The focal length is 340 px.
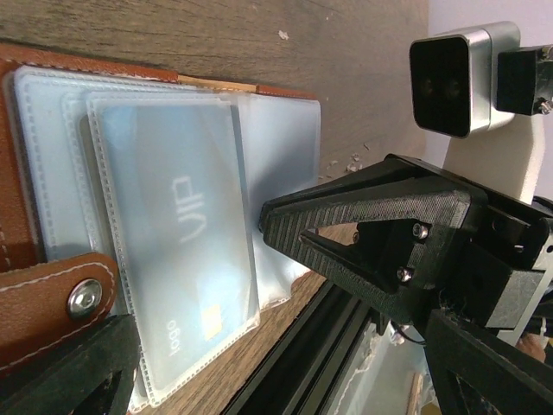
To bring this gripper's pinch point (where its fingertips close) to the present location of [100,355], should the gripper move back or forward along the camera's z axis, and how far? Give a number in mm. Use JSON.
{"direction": "back", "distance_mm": 19}

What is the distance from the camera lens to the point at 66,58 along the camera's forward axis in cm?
8.2

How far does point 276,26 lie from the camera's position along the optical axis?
165mm

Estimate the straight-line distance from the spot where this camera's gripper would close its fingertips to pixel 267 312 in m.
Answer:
0.084

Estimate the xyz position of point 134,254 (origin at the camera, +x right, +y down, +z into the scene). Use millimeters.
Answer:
(-40, 12, 93)

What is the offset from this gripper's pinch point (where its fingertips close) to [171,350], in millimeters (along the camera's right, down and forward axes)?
(-35, 10, 12)

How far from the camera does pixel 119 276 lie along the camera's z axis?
90 millimetres

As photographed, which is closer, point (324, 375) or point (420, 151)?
point (324, 375)

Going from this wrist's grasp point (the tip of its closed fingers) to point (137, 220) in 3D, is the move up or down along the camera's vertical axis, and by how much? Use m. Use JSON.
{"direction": "up", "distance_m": 0.032}

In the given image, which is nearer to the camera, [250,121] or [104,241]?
[104,241]

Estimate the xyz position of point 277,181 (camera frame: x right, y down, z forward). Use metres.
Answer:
(-0.001, -0.013, 0.159)

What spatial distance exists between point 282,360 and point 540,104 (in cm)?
18.0

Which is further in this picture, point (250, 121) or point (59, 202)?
point (250, 121)

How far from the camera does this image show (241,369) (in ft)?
0.526

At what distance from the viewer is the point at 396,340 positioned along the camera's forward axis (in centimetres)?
43.7

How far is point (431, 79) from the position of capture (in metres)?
0.150

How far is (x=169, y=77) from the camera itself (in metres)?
0.109

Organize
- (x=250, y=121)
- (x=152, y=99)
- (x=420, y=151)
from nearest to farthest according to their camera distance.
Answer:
(x=152, y=99)
(x=250, y=121)
(x=420, y=151)

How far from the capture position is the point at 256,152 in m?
0.142

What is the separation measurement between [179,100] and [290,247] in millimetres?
73

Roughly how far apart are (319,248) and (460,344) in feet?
0.252

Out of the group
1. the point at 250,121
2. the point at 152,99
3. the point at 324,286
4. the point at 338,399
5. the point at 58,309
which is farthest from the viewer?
the point at 338,399

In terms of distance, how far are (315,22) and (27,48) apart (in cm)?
16.6

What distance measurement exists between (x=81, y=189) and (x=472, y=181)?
0.524 feet

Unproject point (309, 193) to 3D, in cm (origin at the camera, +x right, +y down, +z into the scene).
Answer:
(1.3, -0.8, 15.2)

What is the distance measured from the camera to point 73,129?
0.078 meters

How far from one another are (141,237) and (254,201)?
2.24 inches
